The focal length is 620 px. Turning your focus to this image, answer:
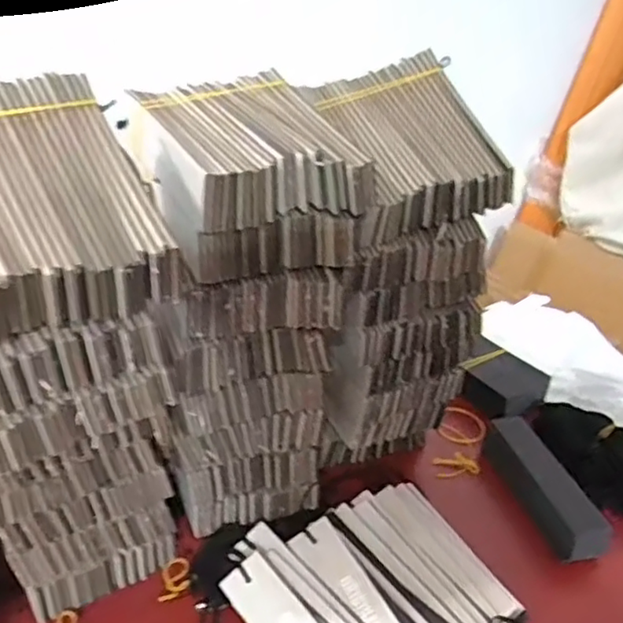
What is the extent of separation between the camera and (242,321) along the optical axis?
0.352m

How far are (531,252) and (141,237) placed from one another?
1.151 metres

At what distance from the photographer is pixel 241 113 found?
358mm

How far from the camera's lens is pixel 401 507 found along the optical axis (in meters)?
0.463

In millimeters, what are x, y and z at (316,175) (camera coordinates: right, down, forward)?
(3, -71, 321)

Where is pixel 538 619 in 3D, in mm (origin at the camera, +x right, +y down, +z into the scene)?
(177, 240, 482)

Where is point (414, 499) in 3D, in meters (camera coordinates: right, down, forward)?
(0.079, 0.144, 0.476)

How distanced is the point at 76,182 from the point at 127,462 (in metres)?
0.162

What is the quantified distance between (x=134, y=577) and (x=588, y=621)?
0.332 m

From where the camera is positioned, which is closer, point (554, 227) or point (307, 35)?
point (554, 227)

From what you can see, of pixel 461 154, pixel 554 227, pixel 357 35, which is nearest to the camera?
pixel 461 154

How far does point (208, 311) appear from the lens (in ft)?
1.129

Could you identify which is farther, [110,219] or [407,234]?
[407,234]

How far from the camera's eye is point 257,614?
1.254 feet

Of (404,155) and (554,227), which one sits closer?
(404,155)

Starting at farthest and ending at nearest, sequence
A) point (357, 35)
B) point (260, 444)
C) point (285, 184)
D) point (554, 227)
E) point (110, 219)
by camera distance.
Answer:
point (357, 35) → point (554, 227) → point (260, 444) → point (285, 184) → point (110, 219)

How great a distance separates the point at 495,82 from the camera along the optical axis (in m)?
1.478

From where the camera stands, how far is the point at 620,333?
112.5 cm

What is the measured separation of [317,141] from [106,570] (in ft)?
0.954

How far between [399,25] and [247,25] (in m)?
0.444

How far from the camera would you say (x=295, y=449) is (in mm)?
428

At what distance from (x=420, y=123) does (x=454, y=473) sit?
0.960 ft

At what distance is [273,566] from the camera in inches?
15.95
